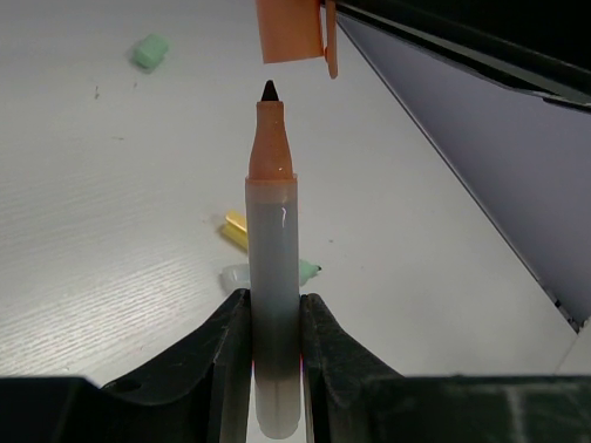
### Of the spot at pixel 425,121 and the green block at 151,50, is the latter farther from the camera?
No

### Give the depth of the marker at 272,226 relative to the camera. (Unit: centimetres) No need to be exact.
Roughly 12 cm

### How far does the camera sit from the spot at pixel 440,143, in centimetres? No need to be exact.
Roughly 77 cm

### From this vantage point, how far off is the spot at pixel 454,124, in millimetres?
Roughly 746 mm

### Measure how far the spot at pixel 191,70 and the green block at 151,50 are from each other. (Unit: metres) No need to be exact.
Roughly 0.05 m

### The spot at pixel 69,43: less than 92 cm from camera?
Yes

